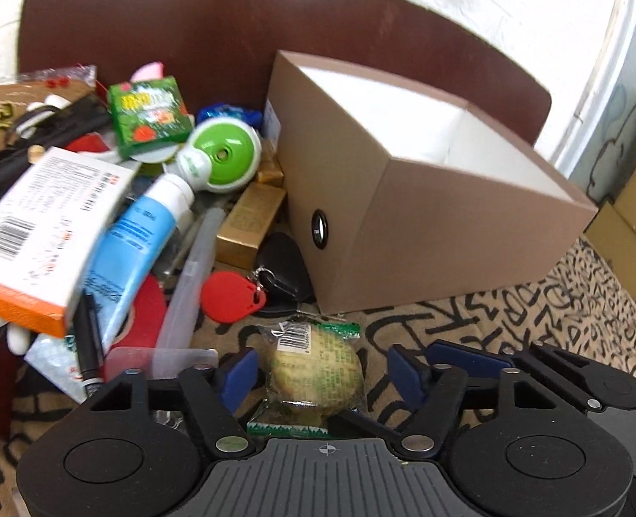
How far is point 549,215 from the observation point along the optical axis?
8.05 inches

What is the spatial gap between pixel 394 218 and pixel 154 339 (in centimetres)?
13.7

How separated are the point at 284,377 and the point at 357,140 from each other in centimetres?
11.9

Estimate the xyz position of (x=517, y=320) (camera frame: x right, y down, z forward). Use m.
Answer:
(0.192, 0.058, 0.256)

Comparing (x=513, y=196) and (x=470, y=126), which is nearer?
(x=513, y=196)

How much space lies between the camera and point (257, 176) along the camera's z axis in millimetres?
262

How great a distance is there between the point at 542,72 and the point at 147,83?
688 mm

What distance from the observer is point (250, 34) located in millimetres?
280

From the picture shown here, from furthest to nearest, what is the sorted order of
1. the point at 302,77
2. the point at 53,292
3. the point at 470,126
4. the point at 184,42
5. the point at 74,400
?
the point at 470,126, the point at 184,42, the point at 302,77, the point at 74,400, the point at 53,292

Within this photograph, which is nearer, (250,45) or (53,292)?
(53,292)

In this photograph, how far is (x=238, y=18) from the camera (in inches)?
10.33

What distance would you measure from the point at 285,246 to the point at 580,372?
0.677 ft

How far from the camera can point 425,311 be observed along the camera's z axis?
0.774 feet

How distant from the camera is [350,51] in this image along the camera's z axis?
12.78 inches

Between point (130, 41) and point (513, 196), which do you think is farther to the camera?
point (130, 41)

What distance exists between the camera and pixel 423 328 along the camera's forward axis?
0.220 meters

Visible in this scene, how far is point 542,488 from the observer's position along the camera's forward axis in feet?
0.114

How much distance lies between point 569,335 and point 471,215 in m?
0.234

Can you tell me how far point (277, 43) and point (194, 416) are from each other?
365 mm

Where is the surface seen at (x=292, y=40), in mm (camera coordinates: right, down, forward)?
(-30, -250, 298)

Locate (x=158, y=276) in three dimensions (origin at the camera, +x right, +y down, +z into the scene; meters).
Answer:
(-0.097, 0.010, 0.175)

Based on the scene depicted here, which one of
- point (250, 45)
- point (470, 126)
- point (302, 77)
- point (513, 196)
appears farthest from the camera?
point (470, 126)

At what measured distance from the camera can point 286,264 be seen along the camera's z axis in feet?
0.692
